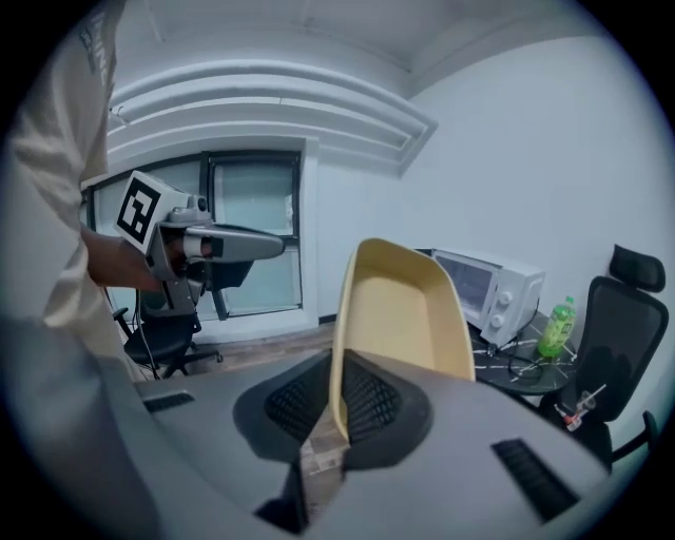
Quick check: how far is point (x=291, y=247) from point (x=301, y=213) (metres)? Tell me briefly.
Somewhere around 0.40 m.
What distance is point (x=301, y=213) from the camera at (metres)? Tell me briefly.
About 1.39 m from the camera.
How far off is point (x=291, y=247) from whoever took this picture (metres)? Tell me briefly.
Estimated at 1.63 m.
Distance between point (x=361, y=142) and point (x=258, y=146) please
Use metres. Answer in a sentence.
I'd say 0.96 m.
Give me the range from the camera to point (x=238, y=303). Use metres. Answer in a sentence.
I'd estimate 1.58 m.
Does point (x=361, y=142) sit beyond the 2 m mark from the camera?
Nope.
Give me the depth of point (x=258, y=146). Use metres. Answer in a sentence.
That's 1.14 m.
